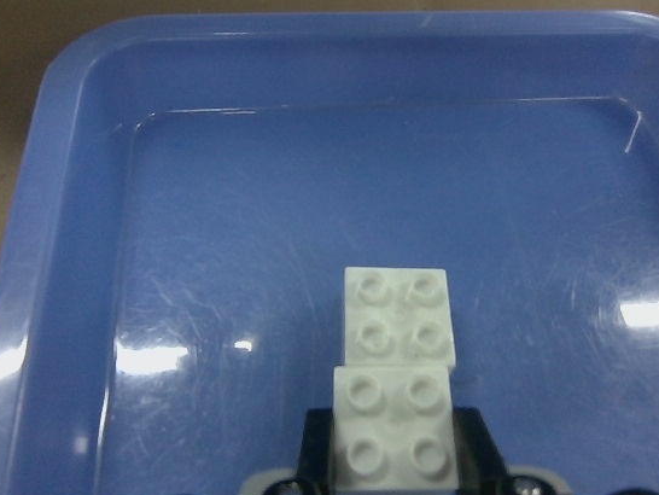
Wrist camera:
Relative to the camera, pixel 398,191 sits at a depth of 0.217 metres.
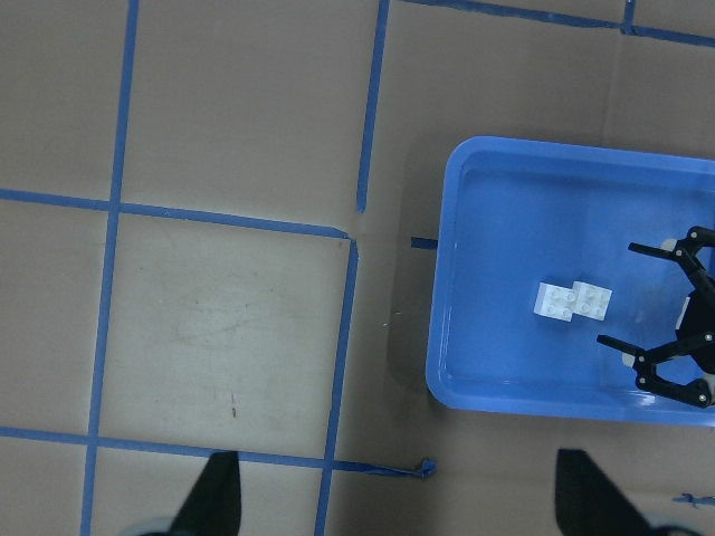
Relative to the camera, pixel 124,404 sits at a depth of 0.529 metres.
